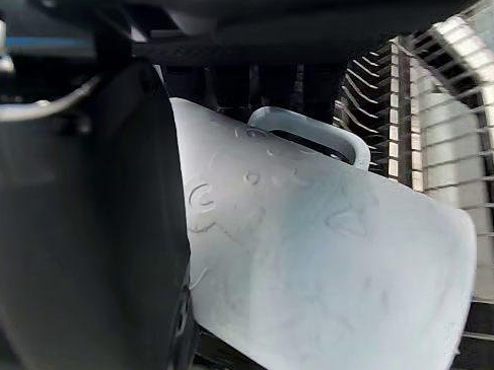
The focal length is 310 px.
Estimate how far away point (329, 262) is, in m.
0.08
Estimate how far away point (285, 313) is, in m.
0.07
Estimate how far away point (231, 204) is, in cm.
8.6
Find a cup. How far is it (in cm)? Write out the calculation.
Position in the image: (331, 267)
Edge pixels: (261, 365), (338, 160)
Size in the image = √((338 − 261)² + (365 − 160)²) = 219 px
Actual size ≈ 5.7 cm
Distance = focal length × actual size ÷ size in the image = 310 × 5.7 ÷ 219 = 8.1 cm
